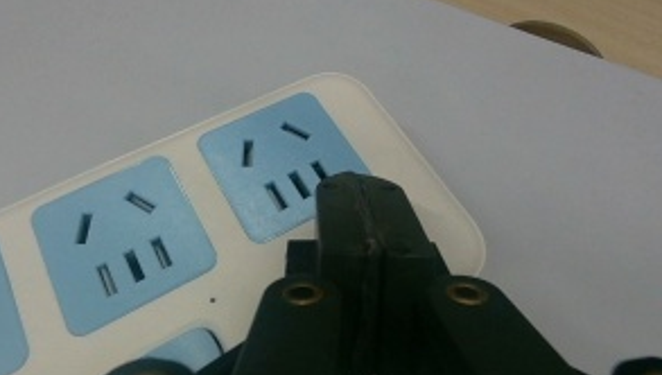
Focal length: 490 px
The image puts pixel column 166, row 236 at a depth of 0.11 m.
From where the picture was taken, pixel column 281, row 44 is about 0.18 m away.
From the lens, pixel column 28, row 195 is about 0.15 m away.
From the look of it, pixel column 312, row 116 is 0.13 m from the camera.
